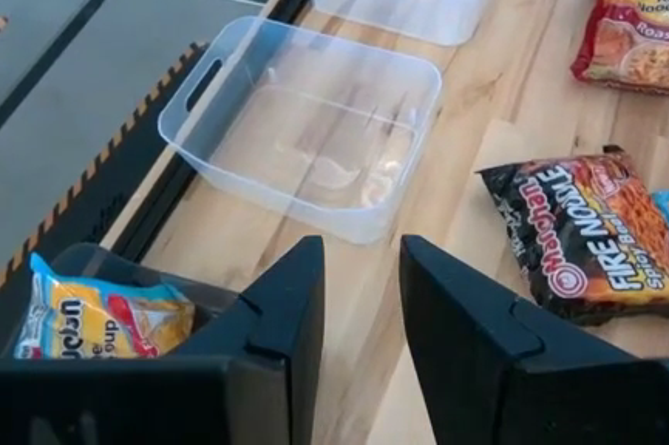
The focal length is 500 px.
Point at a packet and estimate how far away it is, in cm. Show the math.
Location: (598, 252)
Edges: (523, 274), (662, 215)
Apparent size = sqrt((662 - 523)^2 + (274 - 215)^2) = 151 px
Actual size: about 10.5 cm
Depth = focal length * actual size / apparent size = 500 * 10.5 / 151 = 34.8 cm
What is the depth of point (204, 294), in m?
0.370
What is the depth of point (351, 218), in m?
0.387
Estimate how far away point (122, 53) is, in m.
1.784
